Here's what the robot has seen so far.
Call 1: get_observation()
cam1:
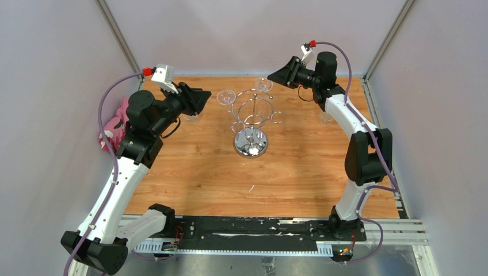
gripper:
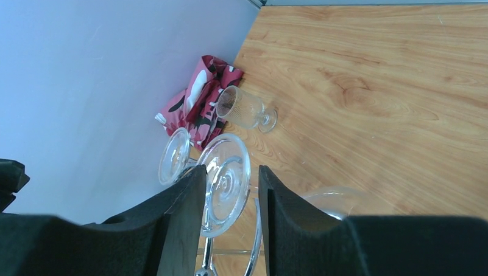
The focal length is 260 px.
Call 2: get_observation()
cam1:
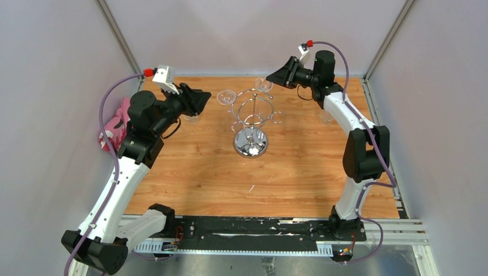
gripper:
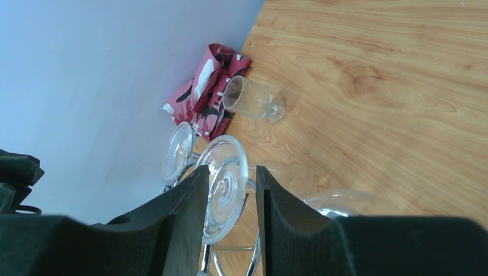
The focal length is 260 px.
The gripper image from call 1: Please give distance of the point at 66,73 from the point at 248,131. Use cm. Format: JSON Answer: {"result_cm": 48.2}
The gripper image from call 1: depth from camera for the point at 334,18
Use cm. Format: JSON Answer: {"result_cm": 50.8}
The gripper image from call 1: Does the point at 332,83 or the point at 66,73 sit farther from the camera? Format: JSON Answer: {"result": "point at 66,73"}
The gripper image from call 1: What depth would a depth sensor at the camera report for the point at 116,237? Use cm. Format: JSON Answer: {"result_cm": 4.6}
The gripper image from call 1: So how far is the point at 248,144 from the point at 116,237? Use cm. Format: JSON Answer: {"result_cm": 55.5}
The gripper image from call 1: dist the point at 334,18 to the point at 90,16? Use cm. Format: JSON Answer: {"result_cm": 56.5}
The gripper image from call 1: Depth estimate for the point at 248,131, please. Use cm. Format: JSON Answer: {"result_cm": 61.6}
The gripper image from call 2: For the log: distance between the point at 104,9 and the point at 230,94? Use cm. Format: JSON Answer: {"result_cm": 39.4}
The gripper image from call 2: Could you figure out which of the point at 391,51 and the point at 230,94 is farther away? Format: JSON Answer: {"result": "point at 230,94"}
